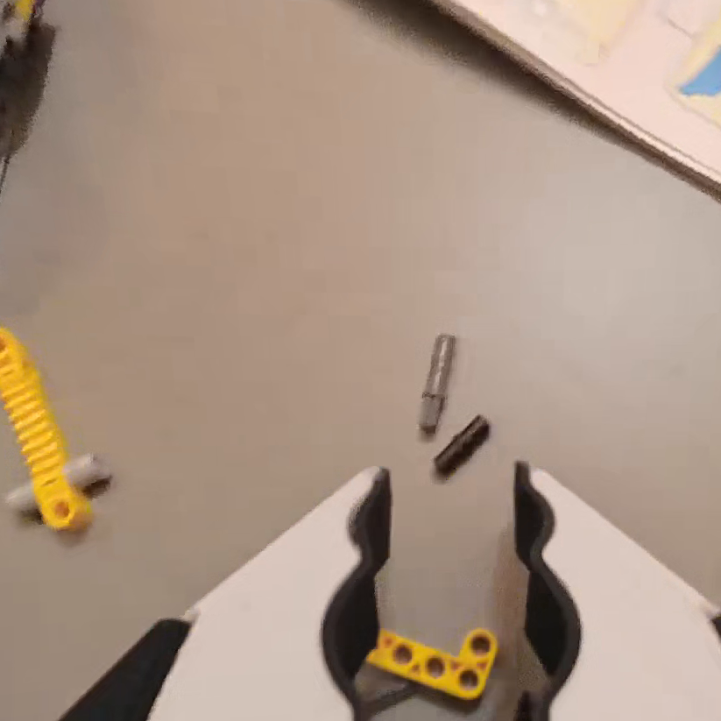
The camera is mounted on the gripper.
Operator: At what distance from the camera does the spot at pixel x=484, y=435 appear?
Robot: Roughly 6.7 in from the viewpoint.
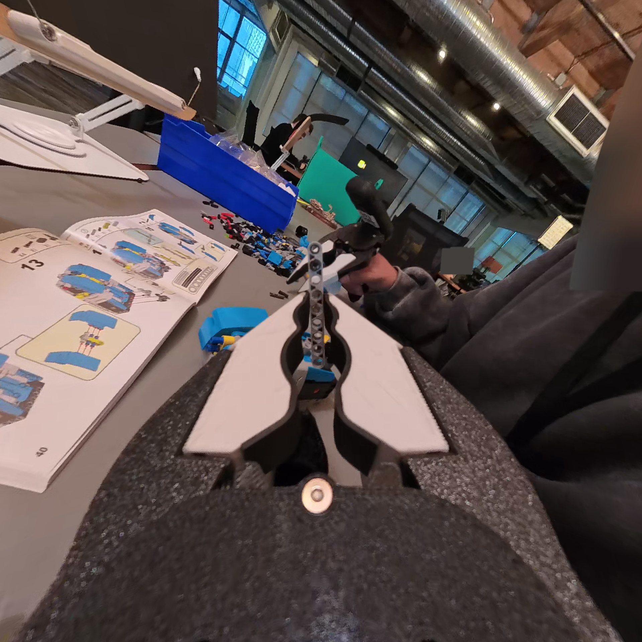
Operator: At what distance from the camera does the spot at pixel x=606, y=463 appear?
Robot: Roughly 8.3 in from the viewpoint.
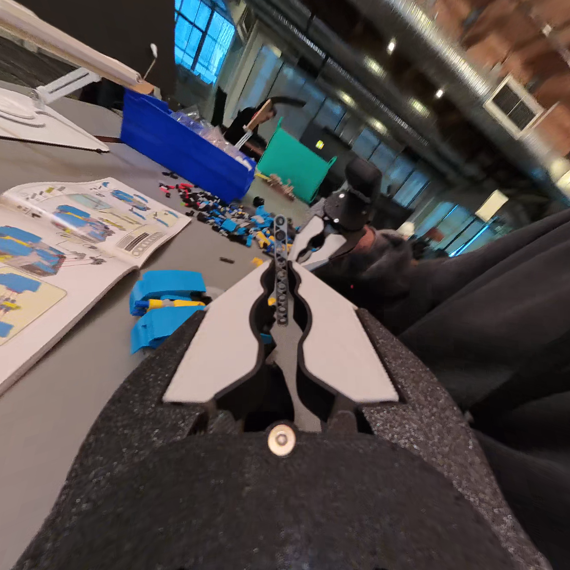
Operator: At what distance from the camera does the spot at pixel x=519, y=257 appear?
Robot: Roughly 12.0 in from the viewpoint.
